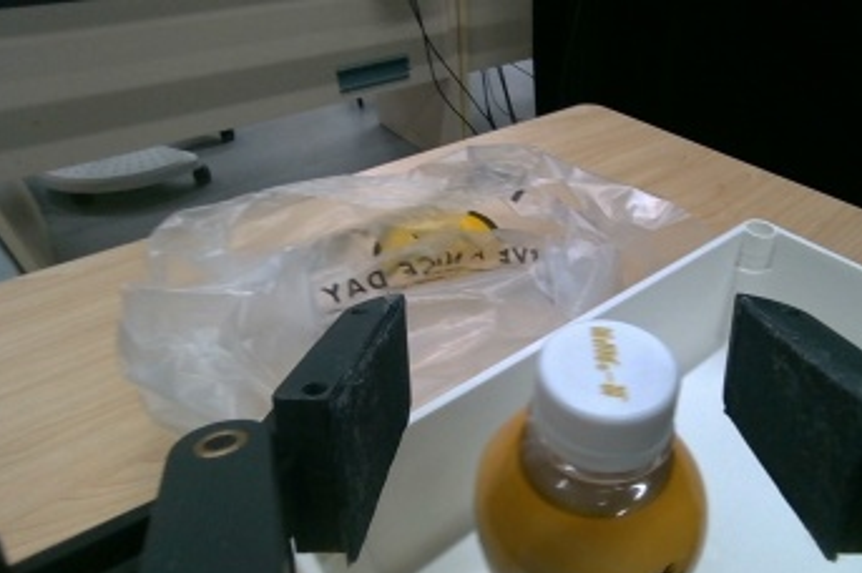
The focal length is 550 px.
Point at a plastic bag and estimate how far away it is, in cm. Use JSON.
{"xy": [493, 232], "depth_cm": 39.7}
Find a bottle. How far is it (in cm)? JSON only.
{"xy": [589, 496], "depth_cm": 11.5}
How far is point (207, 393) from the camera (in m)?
0.217
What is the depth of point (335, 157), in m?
1.905
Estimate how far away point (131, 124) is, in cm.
120.3
